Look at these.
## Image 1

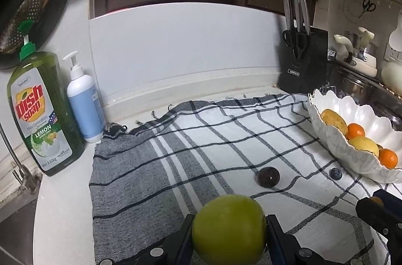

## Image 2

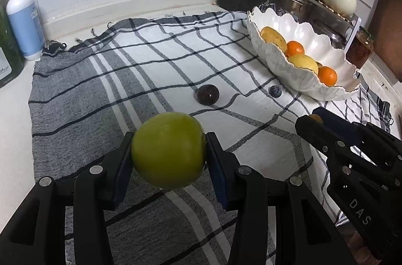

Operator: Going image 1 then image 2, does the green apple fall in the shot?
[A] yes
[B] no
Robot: [B]
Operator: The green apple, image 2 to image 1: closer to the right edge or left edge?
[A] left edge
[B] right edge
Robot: [B]
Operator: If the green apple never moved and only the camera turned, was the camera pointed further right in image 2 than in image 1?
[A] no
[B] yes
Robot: [B]
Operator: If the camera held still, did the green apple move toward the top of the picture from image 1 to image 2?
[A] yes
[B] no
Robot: [A]
